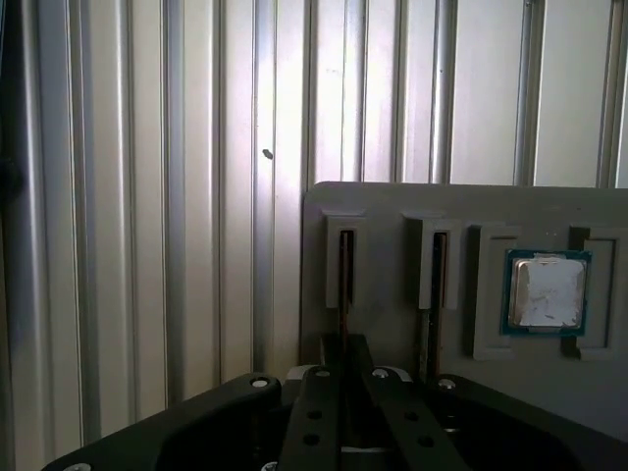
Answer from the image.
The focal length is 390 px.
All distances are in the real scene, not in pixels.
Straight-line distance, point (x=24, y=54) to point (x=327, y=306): 169 millimeters.
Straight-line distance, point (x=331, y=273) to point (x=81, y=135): 125 millimeters.
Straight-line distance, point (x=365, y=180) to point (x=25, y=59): 157 millimeters.
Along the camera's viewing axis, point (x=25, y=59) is 166 millimeters out.
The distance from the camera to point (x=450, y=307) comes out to 152 millimeters.
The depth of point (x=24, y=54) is 165 millimeters.
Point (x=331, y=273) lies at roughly 160 millimeters from the camera.
